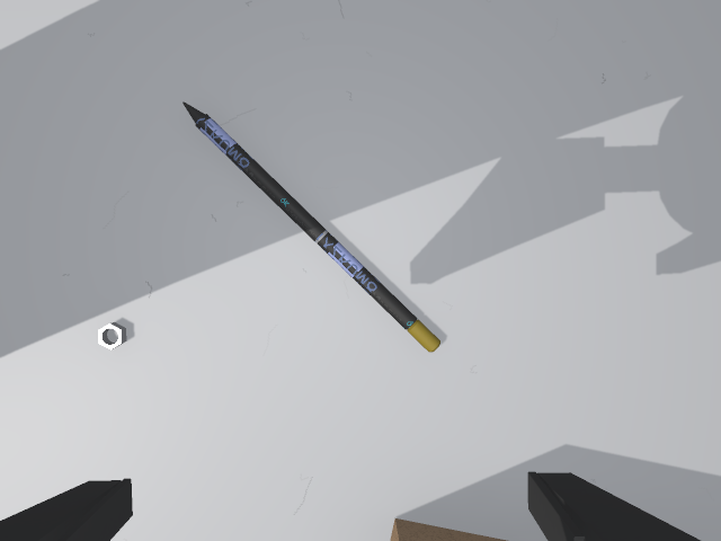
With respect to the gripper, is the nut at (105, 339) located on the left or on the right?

Left.

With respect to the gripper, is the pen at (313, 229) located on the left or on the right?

Left.

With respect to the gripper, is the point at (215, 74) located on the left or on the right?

Left.

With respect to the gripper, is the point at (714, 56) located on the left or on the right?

Right.

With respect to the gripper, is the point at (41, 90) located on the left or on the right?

Left.

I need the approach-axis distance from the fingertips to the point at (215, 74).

11.4 cm.

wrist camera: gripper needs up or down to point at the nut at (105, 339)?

Up.

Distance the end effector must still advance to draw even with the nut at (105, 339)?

10.9 cm.

